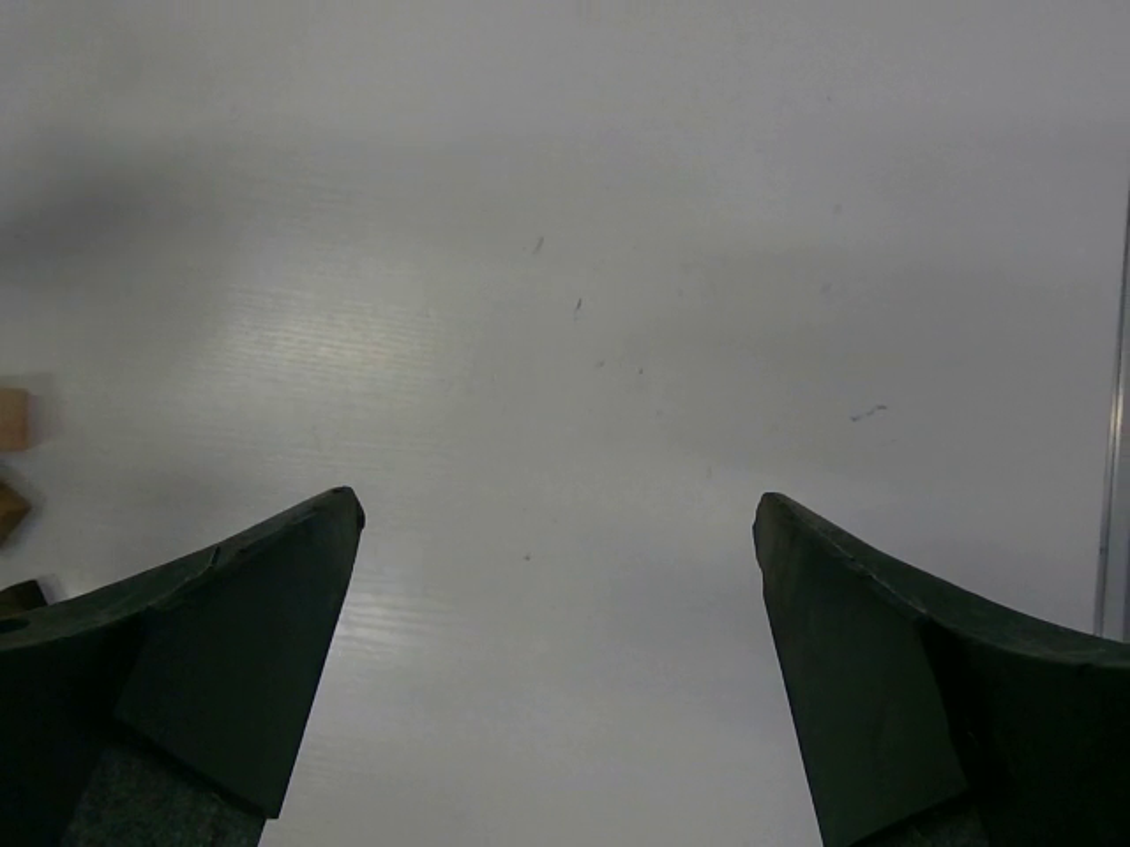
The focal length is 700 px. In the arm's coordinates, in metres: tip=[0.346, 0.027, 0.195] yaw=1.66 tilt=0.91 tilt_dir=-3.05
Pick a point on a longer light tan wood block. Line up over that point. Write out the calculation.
Longer light tan wood block: pixel (13, 397)
Spot straight below the gripper: (573, 471)
Error right in the image ≈ -0.271 m
Error up in the image ≈ 0.035 m
Image right, in the arm's axes = (cos(yaw), sin(yaw)) = (cos(1.66), sin(1.66)) = (-0.089, 0.996)
Image up, in the arm's axes = (-sin(yaw), cos(yaw)) = (-0.996, -0.089)
Move = error right * image right + error up * image up = -0.271 * (-0.089, 0.996) + 0.035 * (-0.996, -0.089) = (-0.011, -0.273) m
Goal = tip + move = (0.346, 0.027) + (-0.011, -0.273) = (0.335, -0.246) m
Length of the move = sqrt((-0.011)^2 + (-0.273)^2) = 0.273 m
Lined up already (within 0.02 m)? 0.273 >= 0.02, so no
